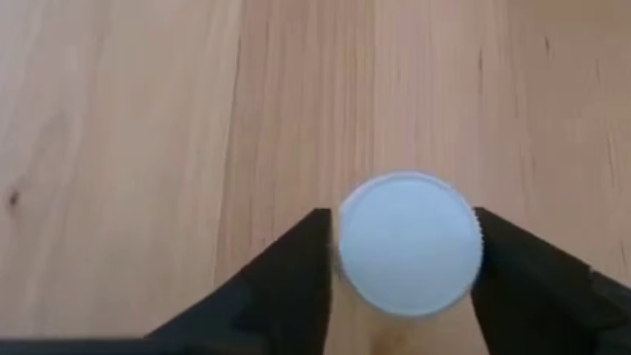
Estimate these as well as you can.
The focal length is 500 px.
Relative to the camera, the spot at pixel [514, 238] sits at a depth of 86 mm.
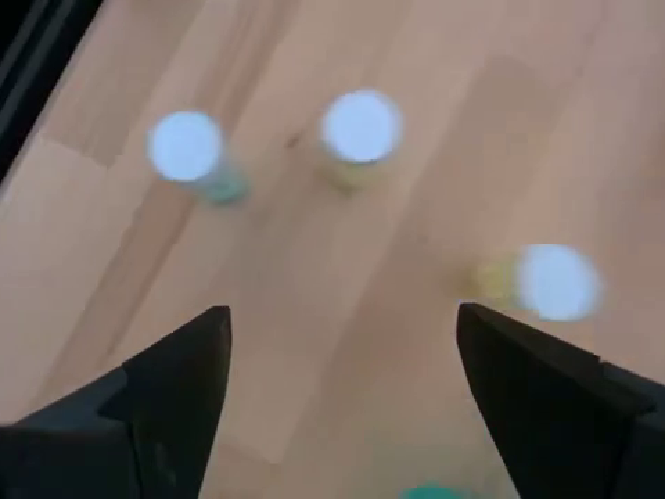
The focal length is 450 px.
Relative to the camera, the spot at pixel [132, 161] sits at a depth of 220 mm.
